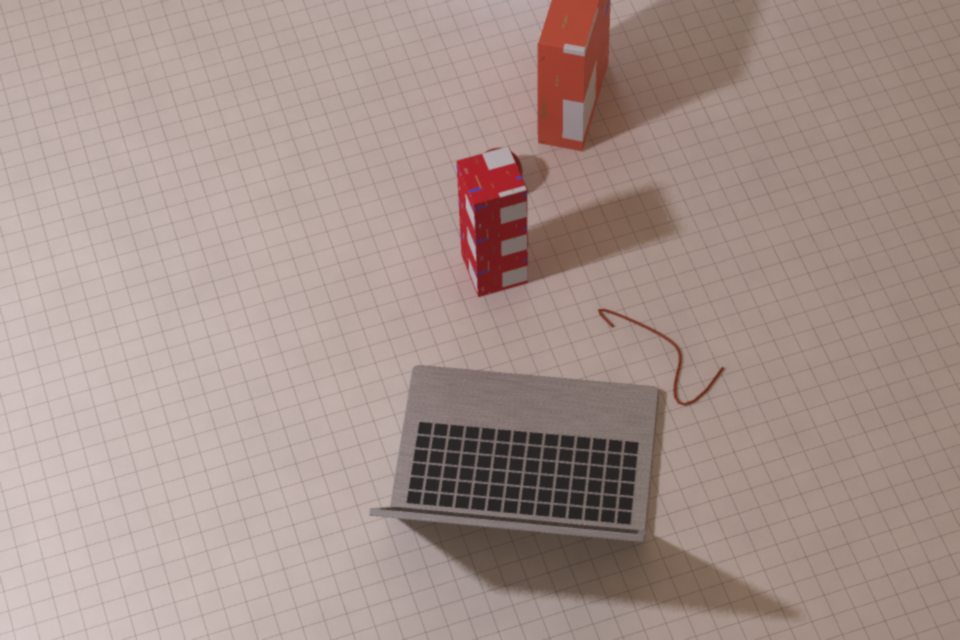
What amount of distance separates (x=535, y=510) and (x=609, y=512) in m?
0.086

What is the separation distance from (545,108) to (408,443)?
1.605 ft

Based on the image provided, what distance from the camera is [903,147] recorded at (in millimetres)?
3028

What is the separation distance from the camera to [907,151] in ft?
9.921

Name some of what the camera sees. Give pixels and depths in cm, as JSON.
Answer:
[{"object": "laptop", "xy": [526, 453], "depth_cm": 277.5}]

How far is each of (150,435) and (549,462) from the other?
1.581ft

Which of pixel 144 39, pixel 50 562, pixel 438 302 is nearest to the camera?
pixel 50 562

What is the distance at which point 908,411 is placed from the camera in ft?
9.215

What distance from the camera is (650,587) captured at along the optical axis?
8.817ft

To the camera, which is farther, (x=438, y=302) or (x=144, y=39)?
(x=144, y=39)

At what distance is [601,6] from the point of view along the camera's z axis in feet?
9.638

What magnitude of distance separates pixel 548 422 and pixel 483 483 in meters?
0.113

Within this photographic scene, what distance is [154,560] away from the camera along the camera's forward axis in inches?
107.15

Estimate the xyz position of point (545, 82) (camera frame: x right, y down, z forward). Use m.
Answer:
(0.082, -0.298, 2.937)

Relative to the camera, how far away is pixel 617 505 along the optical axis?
8.969 feet

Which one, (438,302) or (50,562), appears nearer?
(50,562)

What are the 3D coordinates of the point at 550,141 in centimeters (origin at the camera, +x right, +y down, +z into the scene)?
(9.1, -23.1, 303.5)

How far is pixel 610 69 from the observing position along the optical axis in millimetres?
3111
